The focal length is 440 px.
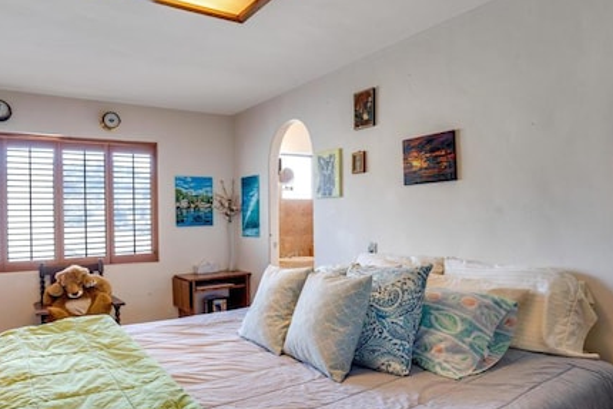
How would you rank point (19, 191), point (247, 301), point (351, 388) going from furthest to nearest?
point (247, 301) → point (19, 191) → point (351, 388)

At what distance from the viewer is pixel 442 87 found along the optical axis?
265 cm

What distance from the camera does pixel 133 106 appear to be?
4.31 meters

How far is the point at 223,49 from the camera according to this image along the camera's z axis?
2.93 metres

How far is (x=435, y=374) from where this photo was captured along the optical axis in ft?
5.90

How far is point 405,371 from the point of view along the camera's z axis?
179 centimetres

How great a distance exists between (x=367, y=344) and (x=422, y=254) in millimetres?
1012

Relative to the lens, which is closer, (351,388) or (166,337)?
(351,388)

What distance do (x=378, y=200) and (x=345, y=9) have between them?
1.24m

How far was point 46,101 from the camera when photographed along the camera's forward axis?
12.7 feet

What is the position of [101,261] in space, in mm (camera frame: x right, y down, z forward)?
(-1951, 544, 4041)

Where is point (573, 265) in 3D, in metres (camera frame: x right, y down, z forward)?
(1.23, 0.29, 2.09)

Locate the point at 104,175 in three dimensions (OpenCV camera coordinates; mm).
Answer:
(-1987, -278, 4204)

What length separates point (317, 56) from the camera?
10.3ft

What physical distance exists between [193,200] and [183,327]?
2340mm

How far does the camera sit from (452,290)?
215 centimetres

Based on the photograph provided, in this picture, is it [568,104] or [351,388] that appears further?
[568,104]

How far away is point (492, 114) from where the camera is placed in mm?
2409

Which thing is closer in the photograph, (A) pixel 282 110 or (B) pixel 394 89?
(B) pixel 394 89

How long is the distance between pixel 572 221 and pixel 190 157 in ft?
11.7

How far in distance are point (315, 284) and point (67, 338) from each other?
4.11 feet

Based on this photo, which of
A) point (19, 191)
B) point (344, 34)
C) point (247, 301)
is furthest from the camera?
point (247, 301)

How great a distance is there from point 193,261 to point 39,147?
1.82 metres
